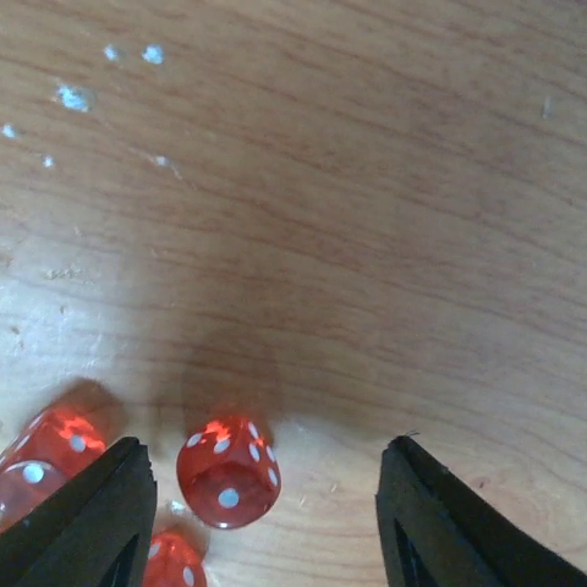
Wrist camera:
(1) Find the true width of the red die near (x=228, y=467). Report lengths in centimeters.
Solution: 1.9
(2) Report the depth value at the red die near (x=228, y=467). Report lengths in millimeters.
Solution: 89
